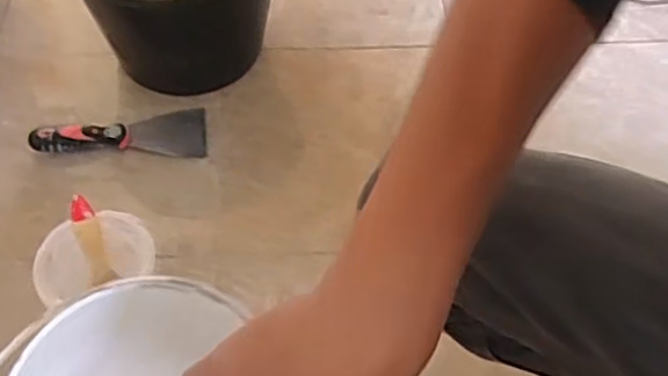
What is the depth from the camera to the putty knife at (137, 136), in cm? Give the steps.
Edge pixels: (28, 133), (207, 132)
True size across the line of sight ≈ 20.5 cm
Size in pixels = √((207 − 28)² + (133 − 132)²) = 179 px
Focal length ≈ 740 px
Depth = focal length × true size / size in pixels = 740 × 20.5 / 179 = 84.7 cm
